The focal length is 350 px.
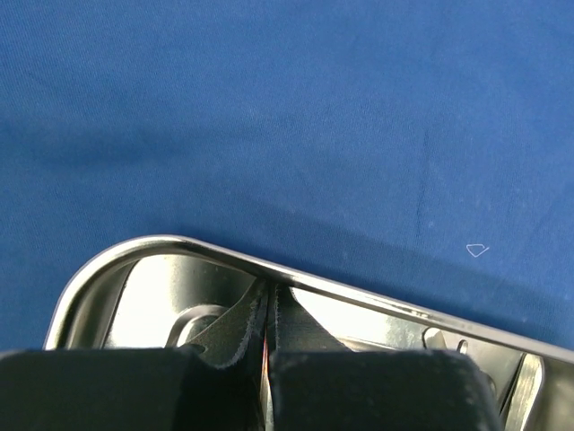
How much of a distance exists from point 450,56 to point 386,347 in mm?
138

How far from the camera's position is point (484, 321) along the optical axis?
0.179 metres

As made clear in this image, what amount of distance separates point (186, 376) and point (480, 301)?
18.0 cm

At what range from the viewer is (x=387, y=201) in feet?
0.520

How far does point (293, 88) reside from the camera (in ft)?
0.471

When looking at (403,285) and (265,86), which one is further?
(403,285)

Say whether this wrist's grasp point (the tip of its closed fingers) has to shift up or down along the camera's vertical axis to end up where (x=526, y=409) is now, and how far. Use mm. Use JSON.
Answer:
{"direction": "down", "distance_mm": 76}

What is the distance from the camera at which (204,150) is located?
0.139 m

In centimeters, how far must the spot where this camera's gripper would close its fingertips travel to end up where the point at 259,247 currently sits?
1.4

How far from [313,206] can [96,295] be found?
3.64 inches

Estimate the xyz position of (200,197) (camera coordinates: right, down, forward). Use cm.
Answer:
(-3.7, -0.9, 14.1)

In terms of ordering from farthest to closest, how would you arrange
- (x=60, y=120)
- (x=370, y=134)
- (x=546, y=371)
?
(x=546, y=371) → (x=370, y=134) → (x=60, y=120)

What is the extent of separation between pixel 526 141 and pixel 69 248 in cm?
21.0

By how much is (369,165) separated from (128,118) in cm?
10.0

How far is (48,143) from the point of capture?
0.416ft

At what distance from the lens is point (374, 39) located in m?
0.148

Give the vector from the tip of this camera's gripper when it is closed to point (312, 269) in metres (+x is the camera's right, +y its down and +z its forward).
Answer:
(0.017, -0.002, 0.007)

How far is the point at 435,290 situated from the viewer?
0.559ft

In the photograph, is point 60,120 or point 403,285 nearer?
point 60,120

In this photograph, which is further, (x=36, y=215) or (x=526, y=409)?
(x=526, y=409)

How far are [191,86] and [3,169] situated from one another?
2.92 inches

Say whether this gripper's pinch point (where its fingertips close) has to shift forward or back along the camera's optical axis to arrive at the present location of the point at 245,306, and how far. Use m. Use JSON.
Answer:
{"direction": "back", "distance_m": 0.046}

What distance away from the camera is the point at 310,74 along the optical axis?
0.144 metres

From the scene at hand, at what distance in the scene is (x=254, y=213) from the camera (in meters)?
0.146

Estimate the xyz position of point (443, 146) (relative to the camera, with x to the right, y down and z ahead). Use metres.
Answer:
(0.070, -0.033, 0.161)

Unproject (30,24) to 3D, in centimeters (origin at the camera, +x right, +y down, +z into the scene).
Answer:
(-9.2, -6.8, 12.1)

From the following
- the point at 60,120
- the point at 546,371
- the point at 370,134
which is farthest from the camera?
the point at 546,371
